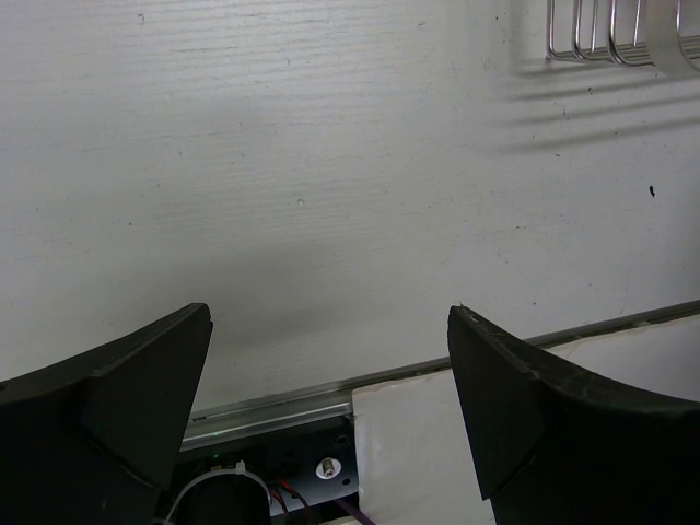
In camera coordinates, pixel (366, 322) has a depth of 30.0 cm.
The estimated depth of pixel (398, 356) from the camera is 31.6 cm.
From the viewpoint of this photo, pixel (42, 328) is 25.1 cm away.
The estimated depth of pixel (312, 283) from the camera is 28.2 cm.
